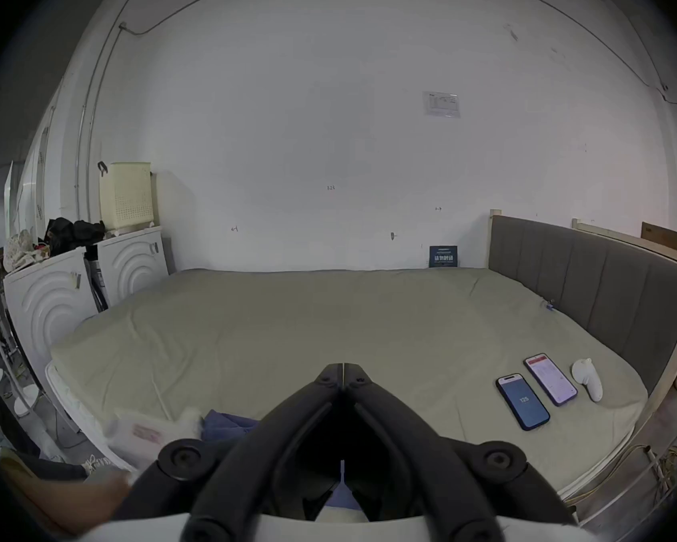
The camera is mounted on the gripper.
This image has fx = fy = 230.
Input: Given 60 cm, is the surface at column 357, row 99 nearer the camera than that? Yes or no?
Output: no
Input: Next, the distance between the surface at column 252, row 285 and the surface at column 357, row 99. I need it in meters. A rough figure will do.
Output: 1.17 m
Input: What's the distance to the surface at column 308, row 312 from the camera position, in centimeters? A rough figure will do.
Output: 79 cm
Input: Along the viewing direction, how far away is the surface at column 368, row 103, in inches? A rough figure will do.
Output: 41 in
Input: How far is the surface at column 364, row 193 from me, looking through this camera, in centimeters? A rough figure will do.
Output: 121 cm
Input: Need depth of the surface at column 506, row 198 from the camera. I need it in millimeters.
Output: 1107 mm
